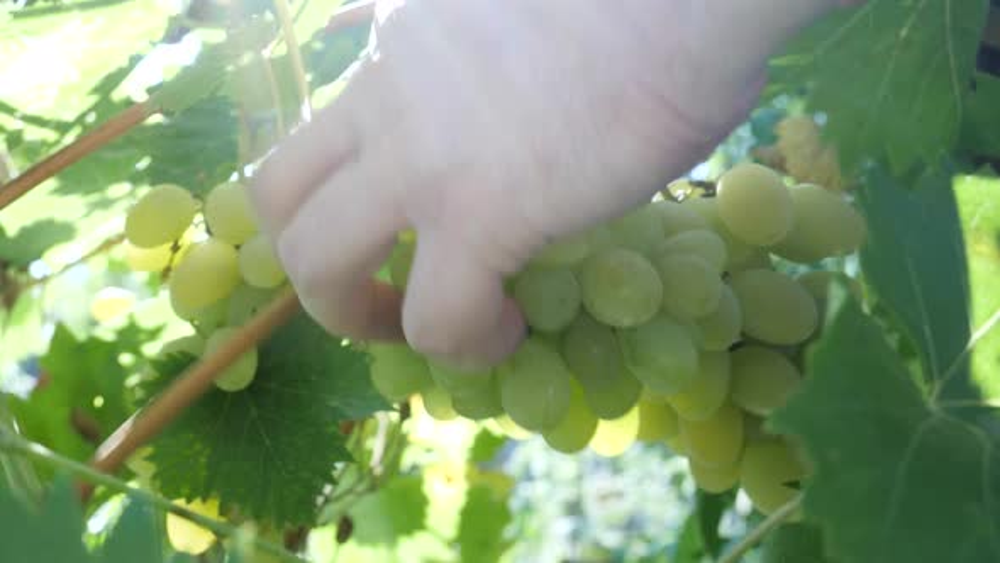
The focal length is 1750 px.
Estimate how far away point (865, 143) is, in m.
0.495
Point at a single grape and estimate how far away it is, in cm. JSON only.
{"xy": [821, 226], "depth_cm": 49.2}
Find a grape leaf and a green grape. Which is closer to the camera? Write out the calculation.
Grape leaf: pixel (270, 429), depth ≈ 54.4 cm
Green grape: pixel (534, 387), depth ≈ 45.4 cm
Compare the depths: 45.4 < 54.4
Closer: green grape
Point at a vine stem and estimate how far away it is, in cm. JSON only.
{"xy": [190, 385], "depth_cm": 50.4}
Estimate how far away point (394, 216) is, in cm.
41.5
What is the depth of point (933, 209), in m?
0.440
